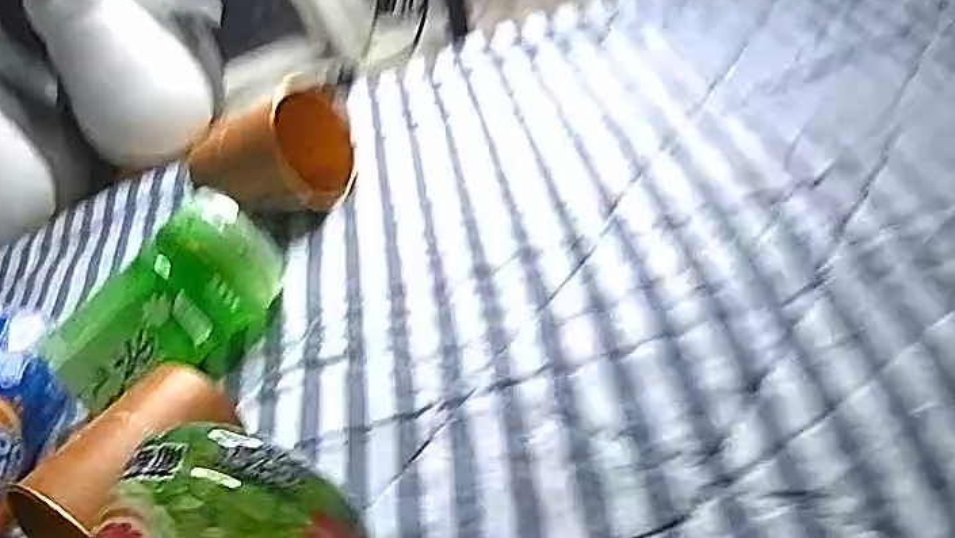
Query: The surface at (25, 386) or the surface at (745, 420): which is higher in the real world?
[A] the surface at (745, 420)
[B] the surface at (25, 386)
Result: B
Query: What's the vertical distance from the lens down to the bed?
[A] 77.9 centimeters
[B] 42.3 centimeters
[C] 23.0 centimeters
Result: C
